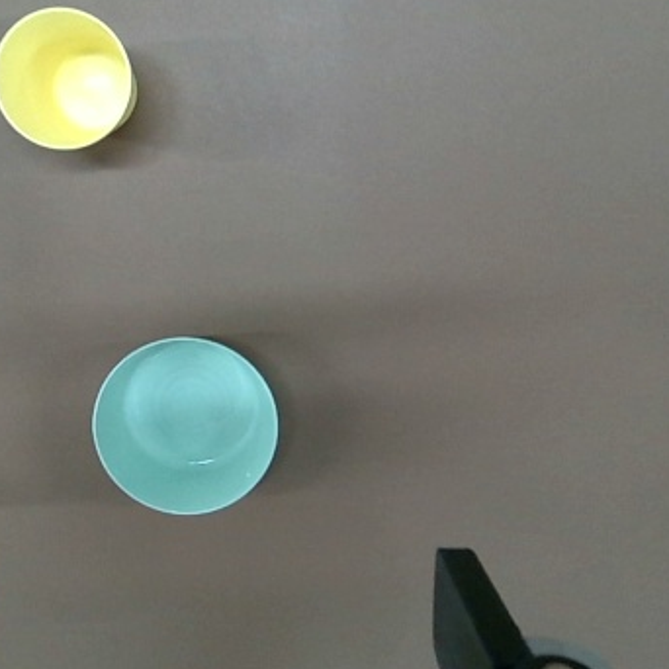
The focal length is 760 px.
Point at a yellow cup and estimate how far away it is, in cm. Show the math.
Location: (63, 79)
Edge pixels: (22, 18), (101, 137)
Size in pixels = √((101 - 22)² + (137 - 18)²) = 143 px
Real size ≈ 9.0 cm
Distance = focal length · real size / size in pixels = 760 · 9.0 / 143 = 47.8 cm
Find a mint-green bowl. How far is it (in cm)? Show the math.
Location: (184, 421)
Edge pixels: (92, 425), (276, 425)
Size in pixels = 276 - 92 = 184 px
Real size ≈ 12.4 cm
Distance = focal length · real size / size in pixels = 760 · 12.4 / 184 = 51.2 cm
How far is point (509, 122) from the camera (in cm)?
49.9
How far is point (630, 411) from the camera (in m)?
0.540
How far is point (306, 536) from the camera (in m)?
0.560
